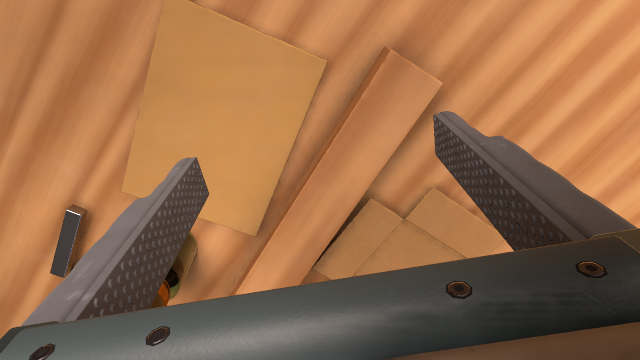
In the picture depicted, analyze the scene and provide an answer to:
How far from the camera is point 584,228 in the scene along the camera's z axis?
95mm

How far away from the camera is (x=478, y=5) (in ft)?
1.156

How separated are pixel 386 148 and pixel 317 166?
71 millimetres

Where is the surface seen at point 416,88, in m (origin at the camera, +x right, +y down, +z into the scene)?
(0.089, -0.085, 0.349)

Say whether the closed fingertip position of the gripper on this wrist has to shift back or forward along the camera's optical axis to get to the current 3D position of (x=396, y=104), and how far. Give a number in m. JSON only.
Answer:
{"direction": "forward", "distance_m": 0.147}

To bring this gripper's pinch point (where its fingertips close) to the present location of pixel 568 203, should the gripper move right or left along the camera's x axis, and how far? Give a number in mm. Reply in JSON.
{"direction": "right", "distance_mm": 71}

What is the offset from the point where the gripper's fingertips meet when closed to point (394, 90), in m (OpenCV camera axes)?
(0.071, -0.070, 0.142)

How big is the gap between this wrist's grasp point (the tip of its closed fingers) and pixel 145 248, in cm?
10.1

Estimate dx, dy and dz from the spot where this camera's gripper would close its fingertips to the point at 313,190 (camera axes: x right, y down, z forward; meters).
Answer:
(-0.005, 0.024, 0.184)

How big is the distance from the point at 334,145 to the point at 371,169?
0.151 ft

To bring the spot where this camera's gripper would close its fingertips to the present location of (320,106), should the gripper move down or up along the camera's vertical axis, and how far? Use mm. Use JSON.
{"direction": "up", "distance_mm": 63}

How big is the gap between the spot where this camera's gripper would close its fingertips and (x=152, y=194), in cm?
8.6

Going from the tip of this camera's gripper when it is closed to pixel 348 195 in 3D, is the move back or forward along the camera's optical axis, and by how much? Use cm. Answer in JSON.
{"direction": "forward", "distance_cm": 18.7}

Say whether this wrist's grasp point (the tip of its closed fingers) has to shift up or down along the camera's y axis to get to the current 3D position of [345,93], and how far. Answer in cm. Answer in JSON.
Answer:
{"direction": "up", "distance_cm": 7.5}

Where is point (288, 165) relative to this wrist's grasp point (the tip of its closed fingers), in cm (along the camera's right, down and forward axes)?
(-3.3, -0.3, 21.0)

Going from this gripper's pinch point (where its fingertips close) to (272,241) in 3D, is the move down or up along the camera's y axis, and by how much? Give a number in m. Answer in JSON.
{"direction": "down", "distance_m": 0.082}

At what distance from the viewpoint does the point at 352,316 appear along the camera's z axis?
69 mm

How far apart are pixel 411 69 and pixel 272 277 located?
0.272 metres

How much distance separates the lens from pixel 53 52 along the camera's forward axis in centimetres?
36.4

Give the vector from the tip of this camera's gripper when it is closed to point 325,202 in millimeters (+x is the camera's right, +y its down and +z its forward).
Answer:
(8, 37, 190)
